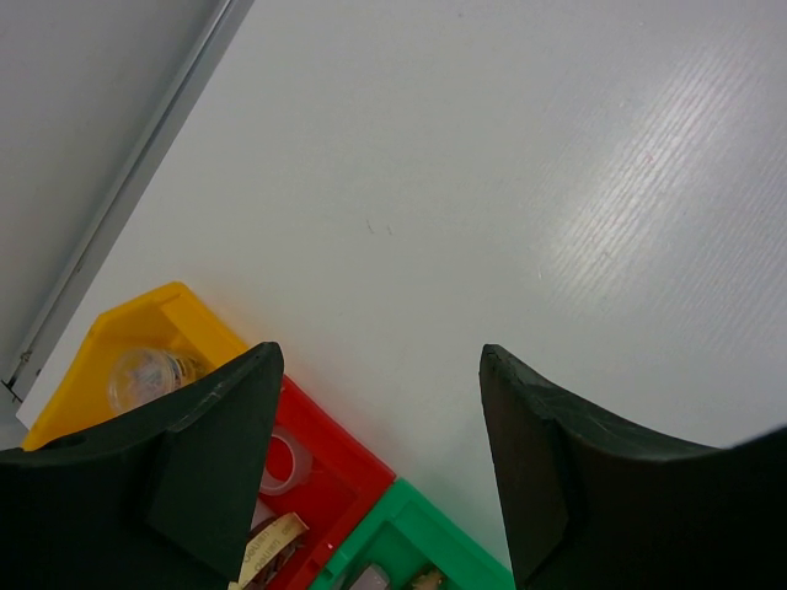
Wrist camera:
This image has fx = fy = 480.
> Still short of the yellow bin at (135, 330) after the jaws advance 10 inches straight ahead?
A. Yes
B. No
B
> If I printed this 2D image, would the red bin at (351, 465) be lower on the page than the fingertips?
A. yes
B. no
A
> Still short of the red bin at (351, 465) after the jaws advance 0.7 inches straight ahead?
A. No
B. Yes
B
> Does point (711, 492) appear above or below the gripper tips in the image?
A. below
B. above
A
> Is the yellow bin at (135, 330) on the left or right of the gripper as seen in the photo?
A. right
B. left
B
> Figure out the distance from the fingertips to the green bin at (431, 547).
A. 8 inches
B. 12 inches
A
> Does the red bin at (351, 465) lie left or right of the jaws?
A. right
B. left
B
